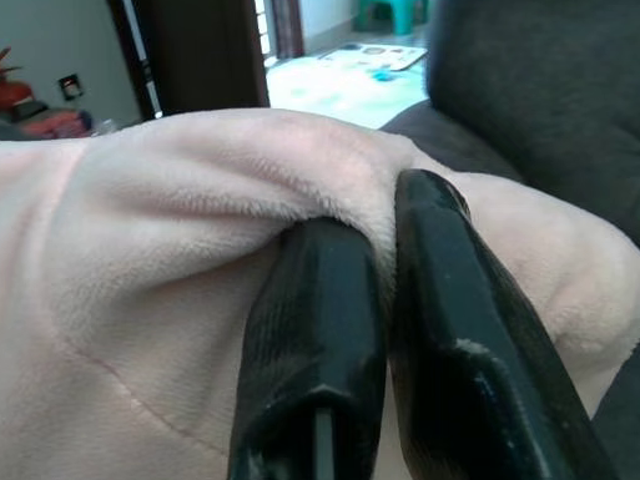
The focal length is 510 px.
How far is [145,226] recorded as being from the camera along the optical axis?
7.9cm

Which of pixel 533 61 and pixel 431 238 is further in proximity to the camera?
pixel 533 61

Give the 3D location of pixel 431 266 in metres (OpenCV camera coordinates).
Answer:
(0.014, 0.003, 0.065)

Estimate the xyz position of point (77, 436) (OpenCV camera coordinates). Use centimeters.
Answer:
(-4.2, 3.4, 8.6)

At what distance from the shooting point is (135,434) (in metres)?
0.086

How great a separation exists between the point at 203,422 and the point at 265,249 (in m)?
0.032

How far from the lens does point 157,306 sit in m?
0.082

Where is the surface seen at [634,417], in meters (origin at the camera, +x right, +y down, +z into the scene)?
(0.259, 0.145, 0.439)

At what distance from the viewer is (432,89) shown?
724 millimetres

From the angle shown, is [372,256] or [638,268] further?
[638,268]

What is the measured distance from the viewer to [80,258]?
8.2cm

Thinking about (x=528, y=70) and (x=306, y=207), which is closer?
(x=306, y=207)

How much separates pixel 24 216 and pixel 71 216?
0.018m

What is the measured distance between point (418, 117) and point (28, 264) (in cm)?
69.0

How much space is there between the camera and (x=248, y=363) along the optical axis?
63 mm

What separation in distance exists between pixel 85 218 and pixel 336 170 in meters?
0.046

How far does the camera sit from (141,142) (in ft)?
0.295

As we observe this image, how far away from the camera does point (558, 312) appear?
91 millimetres

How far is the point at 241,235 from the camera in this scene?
7.5 centimetres

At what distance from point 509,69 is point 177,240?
629mm

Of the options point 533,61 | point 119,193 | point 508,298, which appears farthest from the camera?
point 533,61

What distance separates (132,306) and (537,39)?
0.635 meters

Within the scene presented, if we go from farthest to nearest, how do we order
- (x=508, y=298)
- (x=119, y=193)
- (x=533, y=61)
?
(x=533, y=61), (x=119, y=193), (x=508, y=298)
